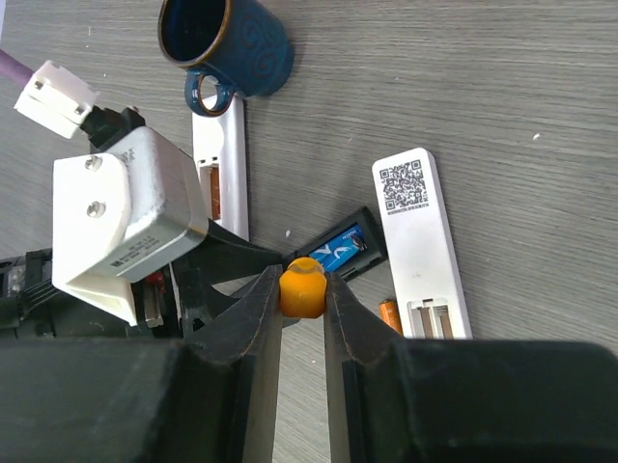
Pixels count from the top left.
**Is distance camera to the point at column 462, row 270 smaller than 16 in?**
yes

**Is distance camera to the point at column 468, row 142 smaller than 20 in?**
yes

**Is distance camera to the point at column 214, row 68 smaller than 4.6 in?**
no

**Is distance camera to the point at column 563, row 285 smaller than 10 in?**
yes

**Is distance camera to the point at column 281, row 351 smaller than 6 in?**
no

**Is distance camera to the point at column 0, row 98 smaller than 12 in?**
no

